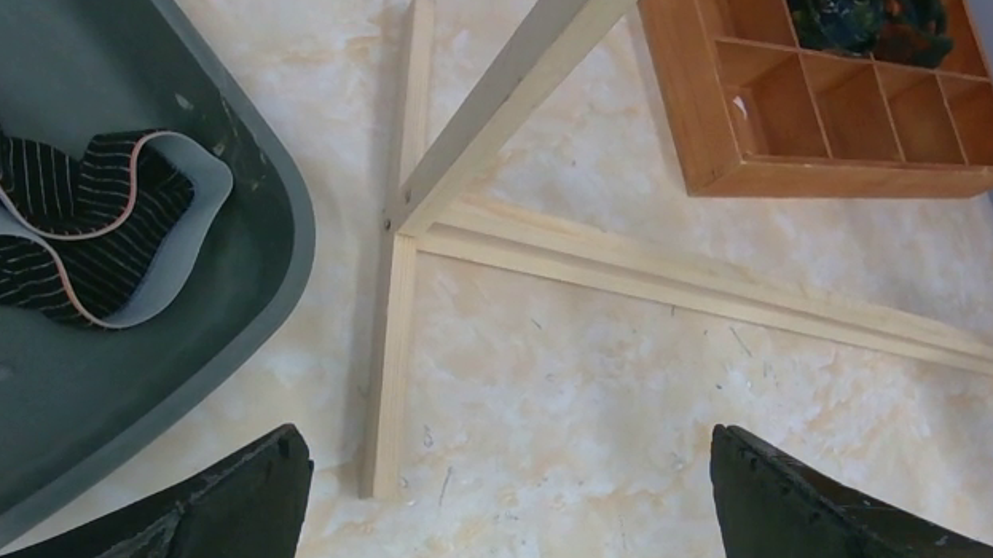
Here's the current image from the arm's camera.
### if the hand moves 60 mm straight ahead, does it still fall short of the grey tray near (34, 402)
Yes.

### if the hand moves 700 mm straight ahead, does it still fall short of the wooden compartment box near (799, 123)
No.

### How big is the sideways gap from the hand to the grey tray near (34, 402), and which way? Give it in mm. Tell me briefly.
Approximately 187 mm to the left.

